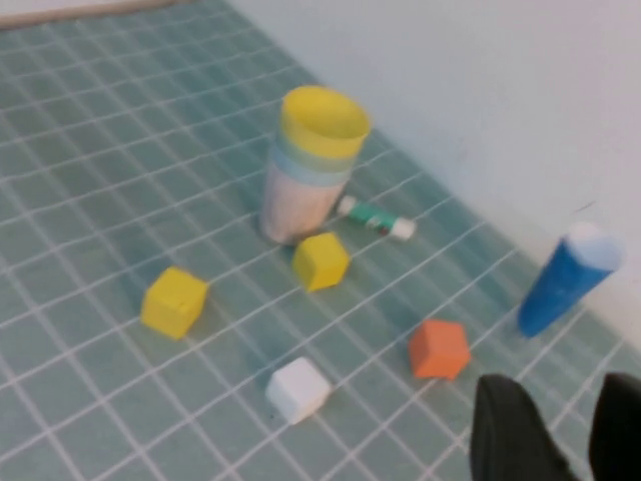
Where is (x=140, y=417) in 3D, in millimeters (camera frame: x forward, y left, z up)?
(426, 120, -119)

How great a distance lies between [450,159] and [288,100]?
0.28 m

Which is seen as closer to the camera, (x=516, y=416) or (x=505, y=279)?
(x=516, y=416)

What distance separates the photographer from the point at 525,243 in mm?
685

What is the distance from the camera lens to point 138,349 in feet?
1.51

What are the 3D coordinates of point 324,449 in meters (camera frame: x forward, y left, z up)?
(0.453, -0.009, -0.150)

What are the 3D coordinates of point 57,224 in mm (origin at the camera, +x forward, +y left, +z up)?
(519, 217, 19)

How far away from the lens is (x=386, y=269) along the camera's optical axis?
23.75 inches

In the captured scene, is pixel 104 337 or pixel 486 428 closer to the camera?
pixel 486 428

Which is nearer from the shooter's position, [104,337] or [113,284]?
[104,337]

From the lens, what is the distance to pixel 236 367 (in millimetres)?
476

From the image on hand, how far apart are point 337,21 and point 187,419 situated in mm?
538

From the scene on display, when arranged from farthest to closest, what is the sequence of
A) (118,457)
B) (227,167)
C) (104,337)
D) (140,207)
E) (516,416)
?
(227,167) → (140,207) → (104,337) → (118,457) → (516,416)

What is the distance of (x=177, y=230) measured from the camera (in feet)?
1.82

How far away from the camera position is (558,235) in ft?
2.15

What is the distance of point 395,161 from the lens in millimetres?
733

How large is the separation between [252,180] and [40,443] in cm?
33.1

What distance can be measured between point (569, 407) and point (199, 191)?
1.317 ft

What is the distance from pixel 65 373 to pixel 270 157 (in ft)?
0.80

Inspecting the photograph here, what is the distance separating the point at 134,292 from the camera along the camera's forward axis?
1.623ft

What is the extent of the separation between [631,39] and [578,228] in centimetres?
17.7

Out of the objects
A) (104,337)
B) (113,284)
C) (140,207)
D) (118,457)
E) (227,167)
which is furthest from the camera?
(227,167)

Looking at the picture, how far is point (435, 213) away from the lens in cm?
68.8
